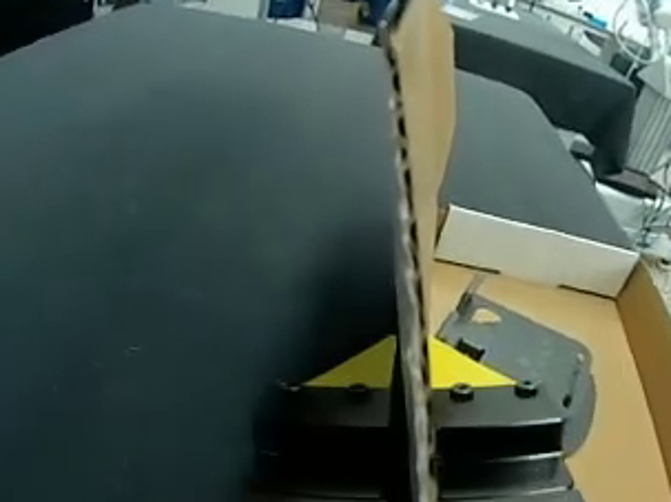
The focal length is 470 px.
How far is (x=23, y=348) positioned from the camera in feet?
0.617

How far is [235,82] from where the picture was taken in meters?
0.467

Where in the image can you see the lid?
[424,109]

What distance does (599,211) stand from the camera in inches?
15.86

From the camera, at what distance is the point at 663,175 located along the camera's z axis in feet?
5.467

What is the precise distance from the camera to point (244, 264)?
0.269 meters

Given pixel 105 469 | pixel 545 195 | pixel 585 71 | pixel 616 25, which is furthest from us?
pixel 616 25

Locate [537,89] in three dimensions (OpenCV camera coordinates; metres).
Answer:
(0.525, -0.418, 1.088)

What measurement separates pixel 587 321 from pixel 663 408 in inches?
3.11

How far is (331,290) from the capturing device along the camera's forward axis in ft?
0.873

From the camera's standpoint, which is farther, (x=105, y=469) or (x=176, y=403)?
(x=176, y=403)

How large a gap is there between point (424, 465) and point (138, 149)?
33.4 cm

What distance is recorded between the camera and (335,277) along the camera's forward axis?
27.5 centimetres

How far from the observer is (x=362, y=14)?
3.830 m

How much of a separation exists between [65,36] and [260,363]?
0.534 m

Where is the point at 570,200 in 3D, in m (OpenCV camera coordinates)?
(0.225, -0.045, 0.408)

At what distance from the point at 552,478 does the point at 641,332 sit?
8.72 inches

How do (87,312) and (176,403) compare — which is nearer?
(176,403)
